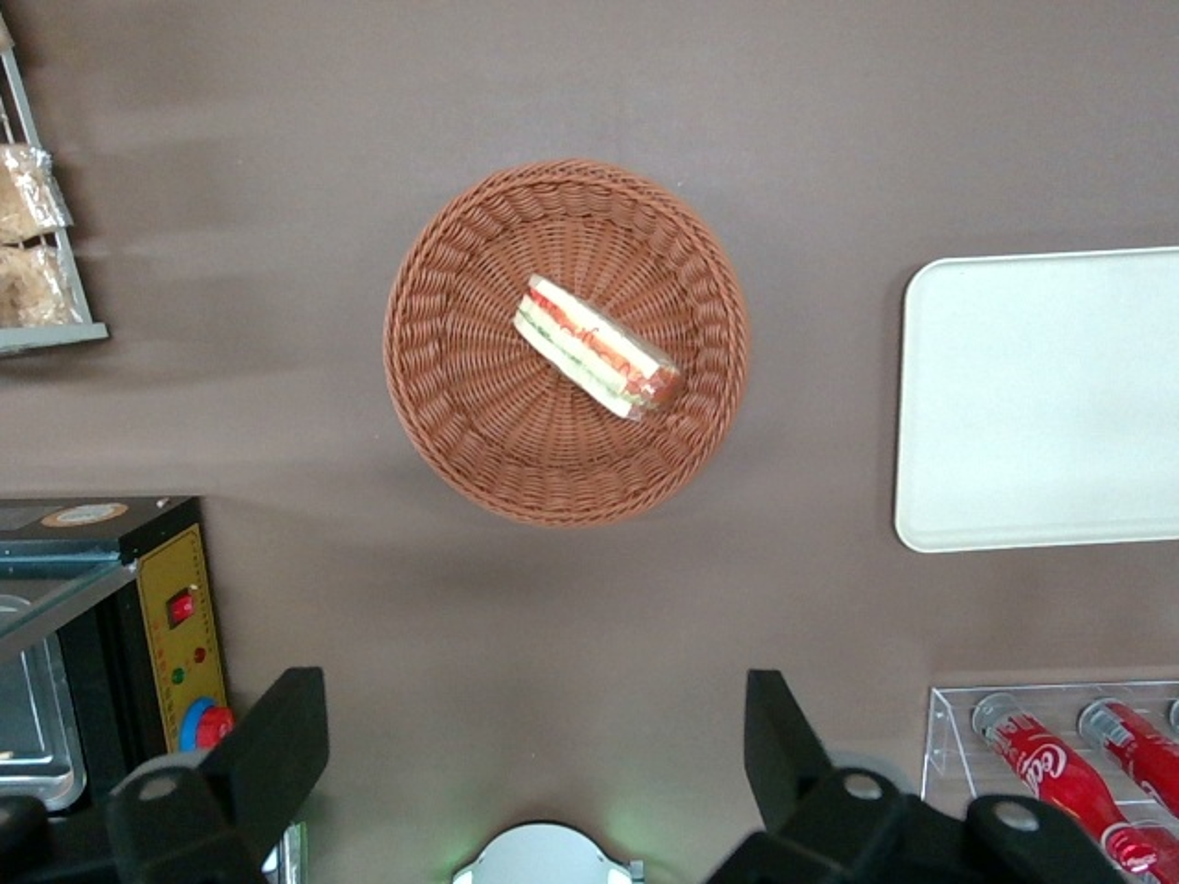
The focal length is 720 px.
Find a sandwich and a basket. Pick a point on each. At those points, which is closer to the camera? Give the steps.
Sandwich: at (597, 347), depth ≈ 52.5 cm
Basket: at (461, 395), depth ≈ 62.6 cm
Comparison: 52.5 < 62.6
Closer to the camera: sandwich
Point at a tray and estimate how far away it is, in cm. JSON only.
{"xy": [1041, 395], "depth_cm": 63.5}
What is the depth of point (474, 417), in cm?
63.0
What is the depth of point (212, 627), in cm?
67.1
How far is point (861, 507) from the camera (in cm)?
66.1
